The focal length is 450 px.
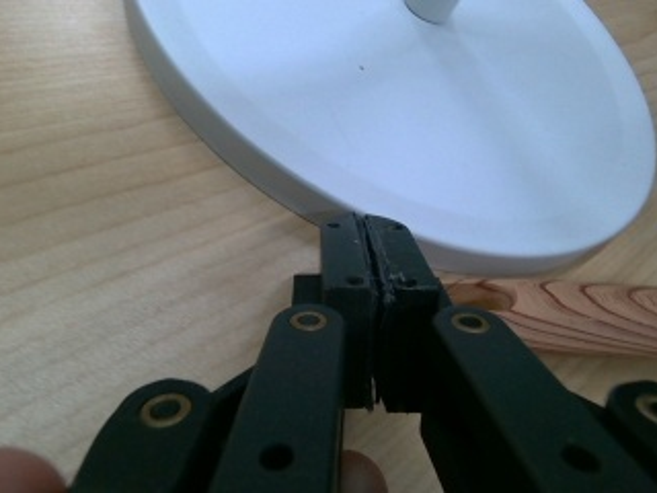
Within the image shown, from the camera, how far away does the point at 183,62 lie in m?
0.109

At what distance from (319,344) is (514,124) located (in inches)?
4.83

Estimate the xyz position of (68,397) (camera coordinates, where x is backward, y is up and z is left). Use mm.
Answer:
(-79, -27, 47)

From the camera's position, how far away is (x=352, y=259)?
0.082m

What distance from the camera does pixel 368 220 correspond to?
10.4 cm

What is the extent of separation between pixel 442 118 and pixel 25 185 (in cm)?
11.4

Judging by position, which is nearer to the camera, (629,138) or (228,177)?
(228,177)

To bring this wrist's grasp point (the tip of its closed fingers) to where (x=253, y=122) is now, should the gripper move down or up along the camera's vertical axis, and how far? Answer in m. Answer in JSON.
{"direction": "up", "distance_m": 0.032}

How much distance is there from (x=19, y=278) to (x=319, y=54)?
97 mm

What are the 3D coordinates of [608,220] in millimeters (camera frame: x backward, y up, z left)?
(-143, 8, -89)

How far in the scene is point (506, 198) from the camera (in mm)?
133

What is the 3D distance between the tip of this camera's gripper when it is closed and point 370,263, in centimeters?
2.7

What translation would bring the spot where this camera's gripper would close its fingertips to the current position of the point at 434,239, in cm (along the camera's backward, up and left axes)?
(-0.2, 0.4, -2.0)

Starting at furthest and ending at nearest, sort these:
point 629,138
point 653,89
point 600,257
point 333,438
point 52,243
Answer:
point 653,89 → point 629,138 → point 600,257 → point 52,243 → point 333,438

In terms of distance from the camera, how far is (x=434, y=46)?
0.156m

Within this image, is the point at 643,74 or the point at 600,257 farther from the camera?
the point at 643,74

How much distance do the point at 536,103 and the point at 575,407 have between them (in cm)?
14.0

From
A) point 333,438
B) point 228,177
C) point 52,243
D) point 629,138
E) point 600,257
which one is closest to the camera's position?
point 333,438

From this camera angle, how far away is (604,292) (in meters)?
0.116

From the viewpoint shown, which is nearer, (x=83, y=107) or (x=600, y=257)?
(x=83, y=107)

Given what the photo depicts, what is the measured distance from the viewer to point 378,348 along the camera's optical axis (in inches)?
3.06

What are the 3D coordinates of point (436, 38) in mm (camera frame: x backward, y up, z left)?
(-160, 75, -38)

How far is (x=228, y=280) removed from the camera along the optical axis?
0.101 m

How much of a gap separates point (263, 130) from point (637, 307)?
0.102 meters

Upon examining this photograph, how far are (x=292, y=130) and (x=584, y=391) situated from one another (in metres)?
0.098

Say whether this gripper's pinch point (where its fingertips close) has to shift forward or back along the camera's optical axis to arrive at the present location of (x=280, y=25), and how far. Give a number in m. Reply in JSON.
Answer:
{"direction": "forward", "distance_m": 0.019}

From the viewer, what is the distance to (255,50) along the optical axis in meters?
0.122
